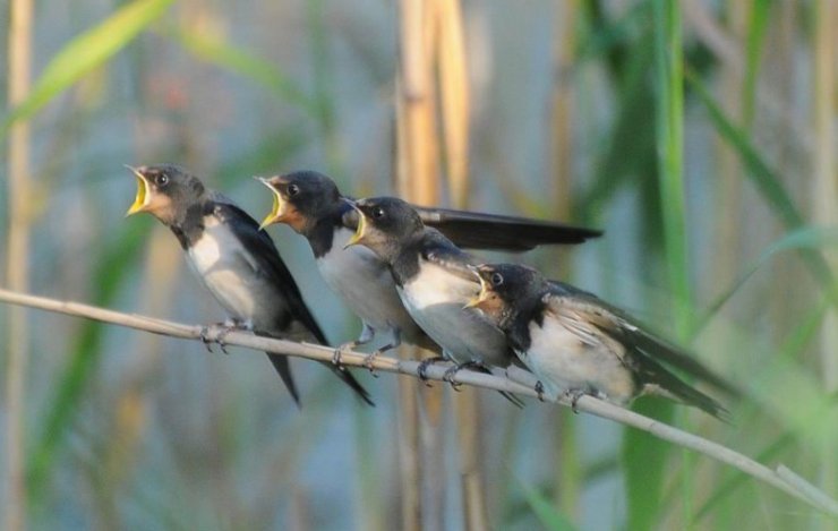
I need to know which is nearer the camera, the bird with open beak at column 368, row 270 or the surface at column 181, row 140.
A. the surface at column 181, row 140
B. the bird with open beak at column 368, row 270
B

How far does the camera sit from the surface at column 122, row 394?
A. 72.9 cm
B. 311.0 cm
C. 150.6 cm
C

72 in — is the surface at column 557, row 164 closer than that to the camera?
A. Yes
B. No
A

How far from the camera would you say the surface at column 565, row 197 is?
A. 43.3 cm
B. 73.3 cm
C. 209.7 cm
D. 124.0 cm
D

